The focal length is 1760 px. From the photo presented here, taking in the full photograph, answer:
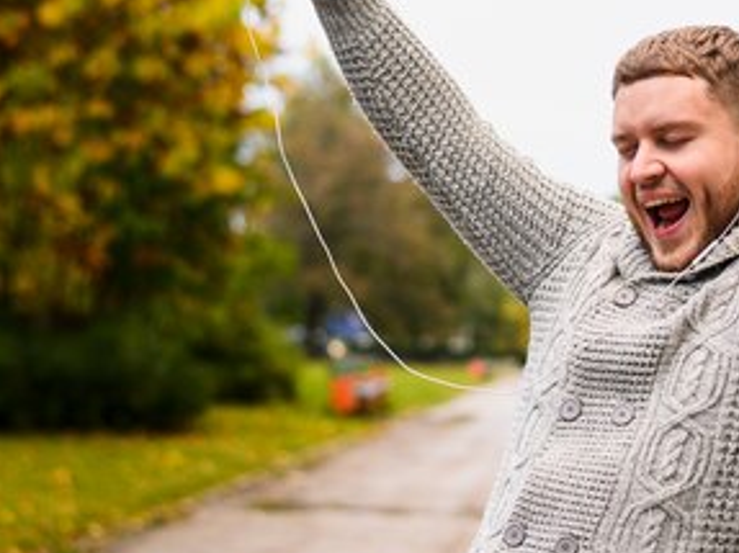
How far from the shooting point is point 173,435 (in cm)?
2330

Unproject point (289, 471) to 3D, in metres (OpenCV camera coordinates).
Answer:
(-0.84, 2.06, 18.75)

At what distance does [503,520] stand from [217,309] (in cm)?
2476

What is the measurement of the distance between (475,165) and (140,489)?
42.4ft

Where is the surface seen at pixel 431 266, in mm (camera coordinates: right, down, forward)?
(2320, -387, 65990)

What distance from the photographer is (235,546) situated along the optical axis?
1236 cm

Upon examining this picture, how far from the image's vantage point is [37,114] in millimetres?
16861

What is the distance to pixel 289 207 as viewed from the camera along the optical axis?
58.6 metres

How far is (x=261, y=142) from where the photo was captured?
2874 cm

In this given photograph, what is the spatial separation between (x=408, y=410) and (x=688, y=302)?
1333 inches

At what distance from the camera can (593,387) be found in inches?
95.9

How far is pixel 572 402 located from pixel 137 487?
44.2ft

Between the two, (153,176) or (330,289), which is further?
(330,289)

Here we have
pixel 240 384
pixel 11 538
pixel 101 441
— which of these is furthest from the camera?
pixel 240 384

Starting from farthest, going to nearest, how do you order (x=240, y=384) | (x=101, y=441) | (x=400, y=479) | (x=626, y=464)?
1. (x=240, y=384)
2. (x=101, y=441)
3. (x=400, y=479)
4. (x=626, y=464)

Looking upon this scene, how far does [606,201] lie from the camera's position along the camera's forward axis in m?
2.77

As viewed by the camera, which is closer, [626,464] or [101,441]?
[626,464]

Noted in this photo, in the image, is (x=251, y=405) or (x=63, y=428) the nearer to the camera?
(x=63, y=428)

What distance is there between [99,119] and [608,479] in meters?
15.7

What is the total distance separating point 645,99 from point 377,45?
0.57 m

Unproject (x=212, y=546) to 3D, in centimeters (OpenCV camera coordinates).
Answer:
(-108, 186, 1230)

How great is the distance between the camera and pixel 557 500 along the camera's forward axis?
2378mm

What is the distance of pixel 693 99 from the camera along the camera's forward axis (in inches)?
94.1
